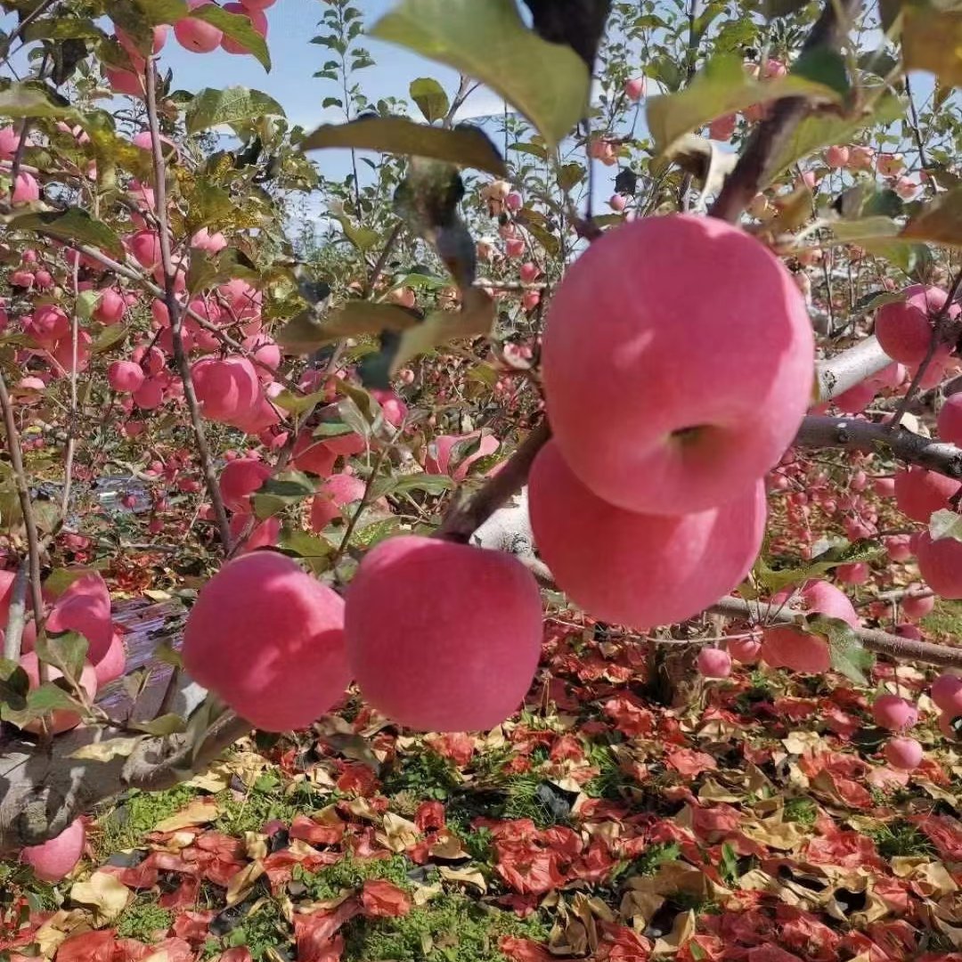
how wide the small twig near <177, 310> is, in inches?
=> 0.3 inches
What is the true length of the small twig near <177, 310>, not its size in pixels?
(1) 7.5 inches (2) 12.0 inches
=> 2
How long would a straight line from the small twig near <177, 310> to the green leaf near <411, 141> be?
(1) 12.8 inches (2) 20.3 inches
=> 1
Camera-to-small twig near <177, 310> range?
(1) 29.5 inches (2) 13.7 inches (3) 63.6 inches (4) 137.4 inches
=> 1
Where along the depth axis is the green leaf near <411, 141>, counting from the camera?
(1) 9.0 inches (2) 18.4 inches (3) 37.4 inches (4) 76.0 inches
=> 2
